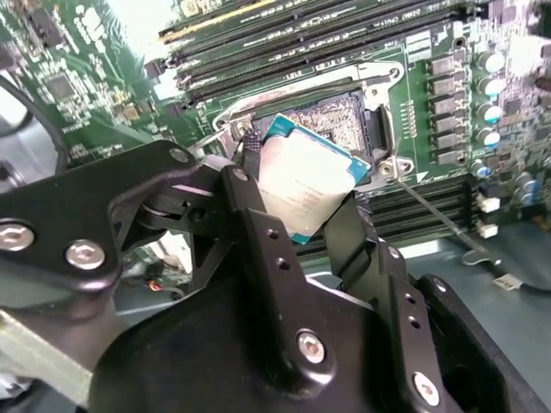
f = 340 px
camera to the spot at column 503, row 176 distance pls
about 0.204 meters
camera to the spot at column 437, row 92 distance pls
about 0.170 meters
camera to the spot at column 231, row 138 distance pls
about 0.190 meters
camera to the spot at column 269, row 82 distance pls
about 0.174 meters
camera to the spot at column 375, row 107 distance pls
about 0.179 meters
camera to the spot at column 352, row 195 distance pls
about 0.149 meters
